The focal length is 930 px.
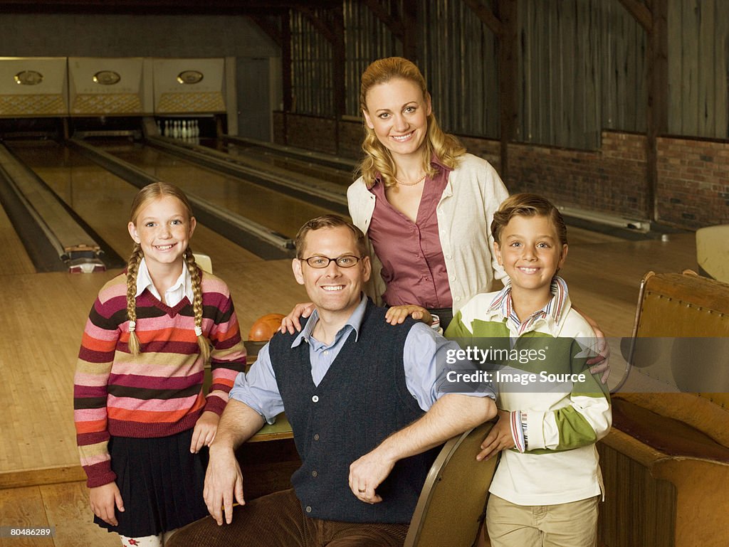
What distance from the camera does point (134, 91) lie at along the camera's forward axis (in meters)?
15.3

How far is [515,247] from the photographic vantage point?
178 cm

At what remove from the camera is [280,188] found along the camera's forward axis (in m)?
9.89

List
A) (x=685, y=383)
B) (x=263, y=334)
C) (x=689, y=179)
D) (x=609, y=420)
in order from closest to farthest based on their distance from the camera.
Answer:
(x=609, y=420), (x=685, y=383), (x=263, y=334), (x=689, y=179)

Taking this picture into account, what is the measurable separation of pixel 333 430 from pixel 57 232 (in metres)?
5.65

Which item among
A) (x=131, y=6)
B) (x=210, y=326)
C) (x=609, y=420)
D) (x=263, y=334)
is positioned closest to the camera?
(x=609, y=420)

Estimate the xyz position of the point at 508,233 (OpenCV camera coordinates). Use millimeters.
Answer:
(278, -77, 1790)

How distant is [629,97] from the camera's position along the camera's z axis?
26.2 feet

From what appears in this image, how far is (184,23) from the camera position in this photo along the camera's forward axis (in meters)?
15.1

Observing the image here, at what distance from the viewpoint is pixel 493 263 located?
2.31 metres

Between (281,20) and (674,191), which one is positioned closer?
(674,191)

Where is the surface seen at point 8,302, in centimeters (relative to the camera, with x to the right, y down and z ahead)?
(-197, 16, 515)

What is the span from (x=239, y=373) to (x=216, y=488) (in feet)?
0.93

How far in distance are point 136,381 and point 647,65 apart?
21.2 feet

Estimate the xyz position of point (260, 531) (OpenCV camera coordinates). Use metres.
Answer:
(-0.21, 0.52, 1.88)

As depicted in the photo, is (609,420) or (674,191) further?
(674,191)

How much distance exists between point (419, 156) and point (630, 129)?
622cm

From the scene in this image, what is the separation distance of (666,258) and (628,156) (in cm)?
211

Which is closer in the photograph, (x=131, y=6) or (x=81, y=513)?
(x=81, y=513)

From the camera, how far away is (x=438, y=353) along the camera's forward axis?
1.72 meters

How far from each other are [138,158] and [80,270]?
7159 mm

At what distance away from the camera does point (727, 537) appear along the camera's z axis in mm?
1979

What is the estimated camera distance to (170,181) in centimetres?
1045
